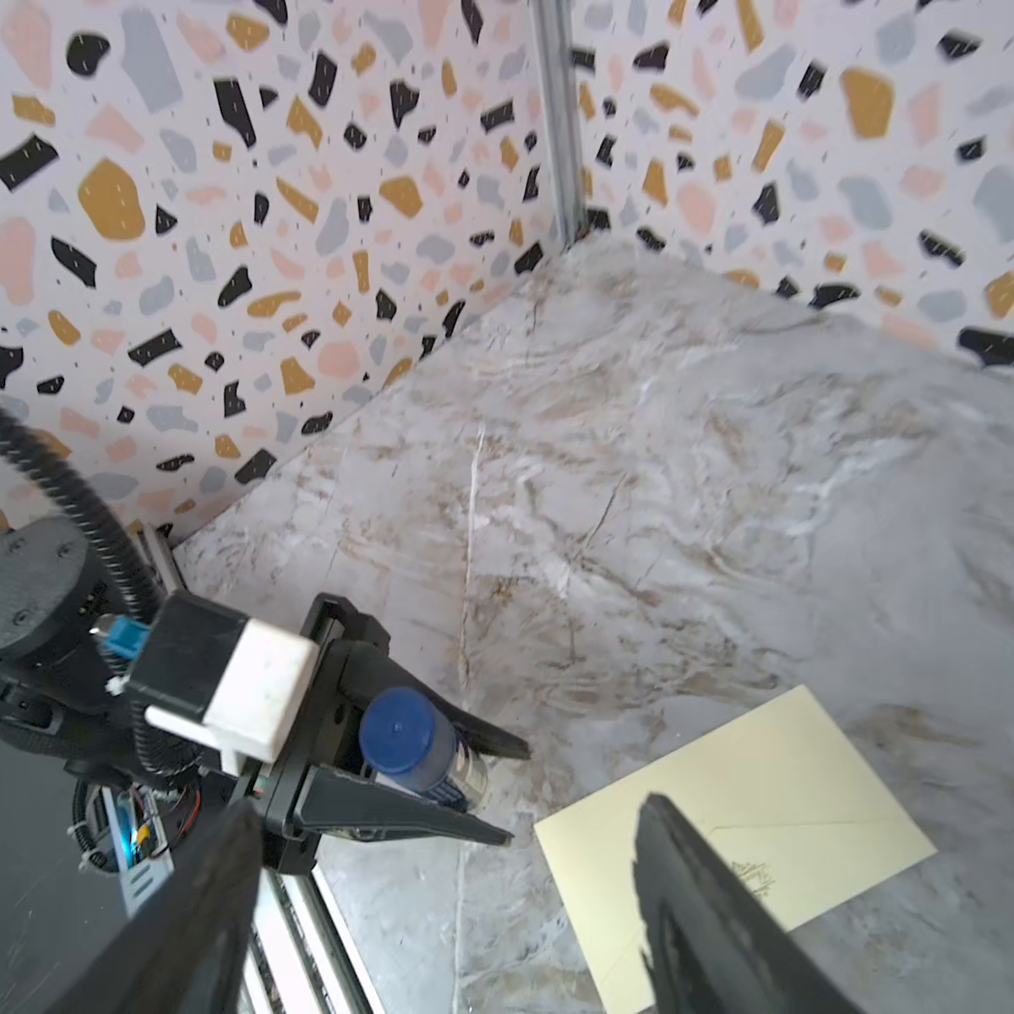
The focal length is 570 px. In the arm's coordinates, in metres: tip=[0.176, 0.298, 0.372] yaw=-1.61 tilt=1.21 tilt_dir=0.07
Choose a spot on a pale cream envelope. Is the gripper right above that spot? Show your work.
Pale cream envelope: at (783, 782)
Where the gripper would land: (600, 981)
Error right in the image ≈ 0.139 m
Error up in the image ≈ 0.096 m
Image right, in the arm's axes = (cos(yaw), sin(yaw)) = (cos(-1.61), sin(-1.61)) = (-0.039, -0.999)
Image up, in the arm's axes = (-sin(yaw), cos(yaw)) = (0.999, -0.039)
Move = error right × image right + error up × image up = 0.139 × (-0.039, -0.999) + 0.096 × (0.999, -0.039) = (0.090, -0.143) m
New position = tip + move = (0.176, 0.298) + (0.090, -0.143) = (0.266, 0.155) m
Length of the move = √(0.090² + (-0.143)²) = 0.169 m
Lined up (within 0.02 m)? 0.169 ≥ 0.02, so no
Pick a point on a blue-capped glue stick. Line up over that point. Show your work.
Blue-capped glue stick: at (411, 746)
Where the gripper would land: (600, 981)
Error right in the image ≈ -0.030 m
Error up in the image ≈ 0.039 m
Image right, in the arm's axes = (cos(yaw), sin(yaw)) = (cos(-1.61), sin(-1.61)) = (-0.039, -0.999)
Image up, in the arm's axes = (-sin(yaw), cos(yaw)) = (0.999, -0.039)
Move = error right × image right + error up × image up = -0.030 × (-0.039, -0.999) + 0.039 × (0.999, -0.039) = (0.040, 0.028) m
New position = tip + move = (0.176, 0.298) + (0.040, 0.028) = (0.216, 0.326) m
Length of the move = √(0.040² + 0.028²) = 0.049 m
Lined up before moving (within 0.02 m)? 0.049 ≥ 0.02, so no
